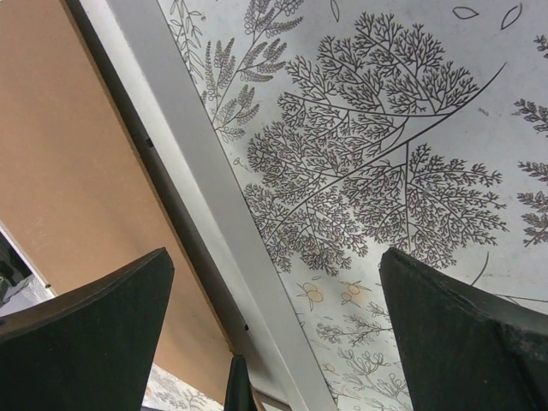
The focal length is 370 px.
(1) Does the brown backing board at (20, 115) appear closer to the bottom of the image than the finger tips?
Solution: No.
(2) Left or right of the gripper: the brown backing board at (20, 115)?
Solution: Left.
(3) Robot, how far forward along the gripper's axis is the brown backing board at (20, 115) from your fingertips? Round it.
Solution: 14 cm.
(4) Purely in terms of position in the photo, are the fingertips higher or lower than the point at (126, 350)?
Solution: Higher.
